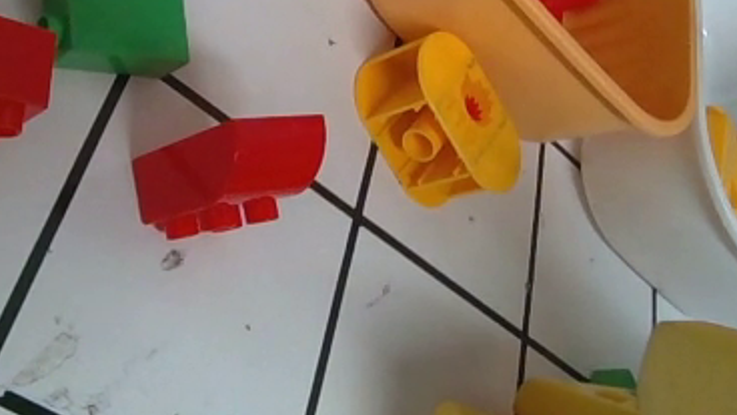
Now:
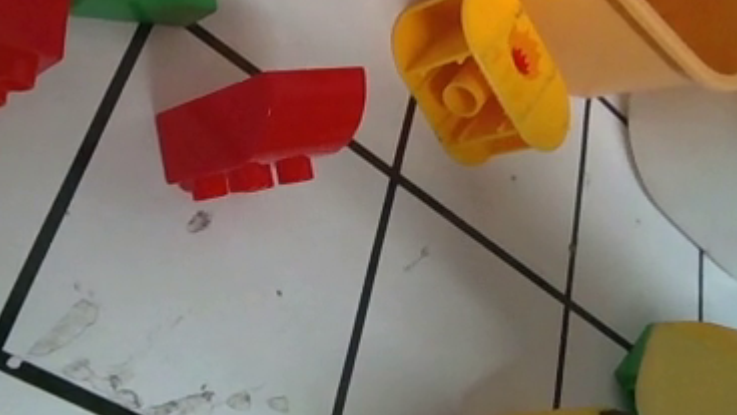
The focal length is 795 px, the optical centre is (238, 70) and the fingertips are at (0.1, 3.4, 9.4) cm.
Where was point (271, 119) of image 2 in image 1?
[238, 162]
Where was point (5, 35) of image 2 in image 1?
out of view
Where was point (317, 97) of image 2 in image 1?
[280, 142]
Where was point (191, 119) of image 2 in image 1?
[164, 163]
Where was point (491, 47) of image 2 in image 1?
[445, 95]
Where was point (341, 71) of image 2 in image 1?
[303, 118]
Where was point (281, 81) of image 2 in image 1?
[247, 127]
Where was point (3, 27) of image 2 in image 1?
out of view
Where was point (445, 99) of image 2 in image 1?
[404, 144]
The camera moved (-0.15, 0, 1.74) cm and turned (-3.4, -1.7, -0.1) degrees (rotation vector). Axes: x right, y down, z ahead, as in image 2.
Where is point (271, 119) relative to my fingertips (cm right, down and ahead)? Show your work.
Same point in image 1: (238, 162)
Lens distortion: small, but there's too little parallax to triangulate reliably
Estimated depth ~ 17.8 cm
Right of the camera = (x - centre x) * depth / focal length = (271 - 238) * 17.8 / 795 = 0.7 cm
Down from the camera = (y - centre y) * depth / focal length = (119 - 70) * 17.8 / 795 = 1.1 cm
Offset = (right, down, depth) - fingertips = (0.7, 1.1, 17.8) - (0.1, 3.4, 9.4) = (0.6, -2.3, 8.4) cm
Between the fingers? no
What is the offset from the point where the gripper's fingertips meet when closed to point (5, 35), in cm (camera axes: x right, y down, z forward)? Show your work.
Same point in image 1: out of view, so can't triangulate
Estimated depth ~ 15.7 cm
Right of the camera = (x - centre x) * depth / focal length = (5 - 238) * 15.7 / 795 = -4.6 cm
Down from the camera = (y - centre y) * depth / focal length = (35 - 70) * 15.7 / 795 = -0.7 cm
Offset = (right, down, depth) - fingertips = (-4.6, -0.7, 15.7) - (0.1, 3.4, 9.4) = (-4.7, -4.1, 6.3) cm
Between the fingers? no
